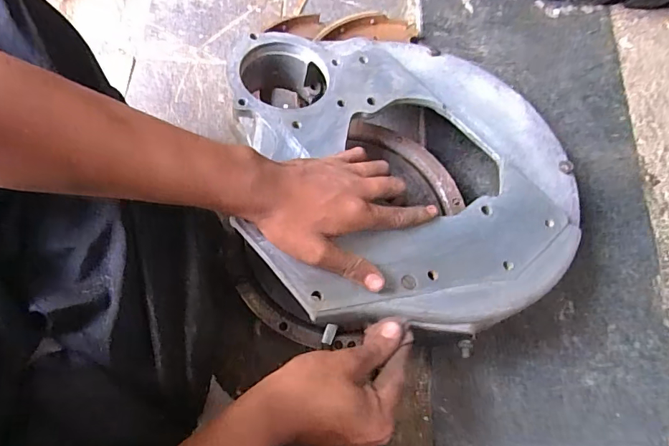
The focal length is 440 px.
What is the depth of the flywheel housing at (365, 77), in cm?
45.0
